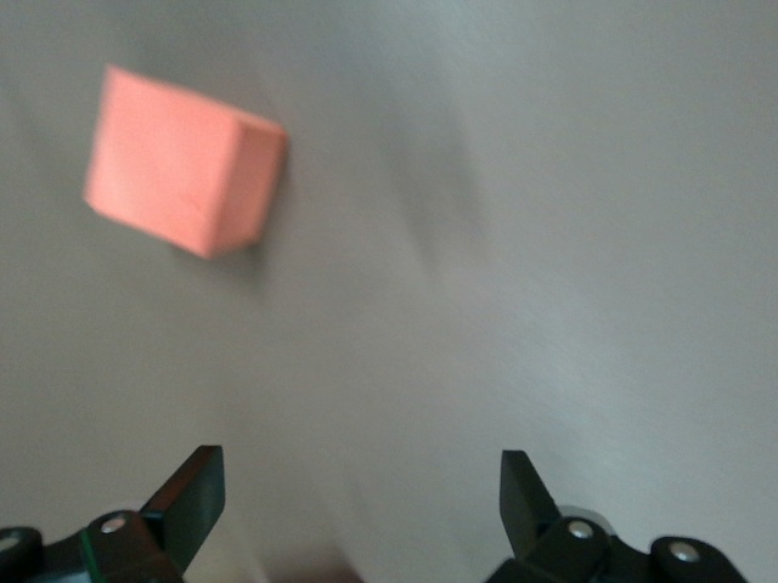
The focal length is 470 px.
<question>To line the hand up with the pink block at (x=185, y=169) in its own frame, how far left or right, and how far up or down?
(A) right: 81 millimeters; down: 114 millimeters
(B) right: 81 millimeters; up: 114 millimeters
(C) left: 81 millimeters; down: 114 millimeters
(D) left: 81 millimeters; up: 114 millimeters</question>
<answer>D</answer>
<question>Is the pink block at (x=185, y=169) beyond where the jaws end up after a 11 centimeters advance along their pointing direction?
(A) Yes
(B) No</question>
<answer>B</answer>
